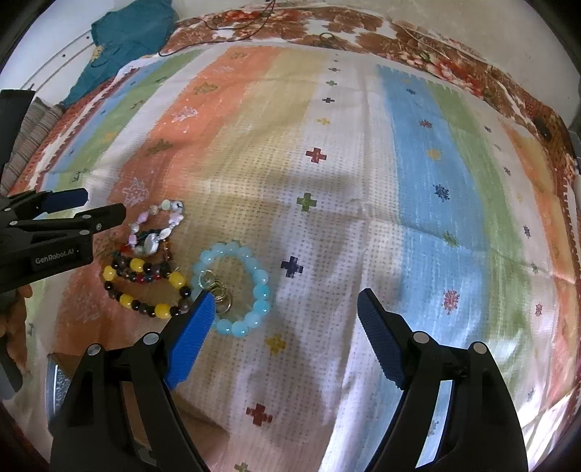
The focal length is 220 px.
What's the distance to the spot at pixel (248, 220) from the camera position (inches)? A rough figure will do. Maybe 7 in.
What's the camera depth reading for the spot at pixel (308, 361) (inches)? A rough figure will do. Its depth is about 5 in.
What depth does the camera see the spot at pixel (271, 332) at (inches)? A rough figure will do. 6 in, roughly.
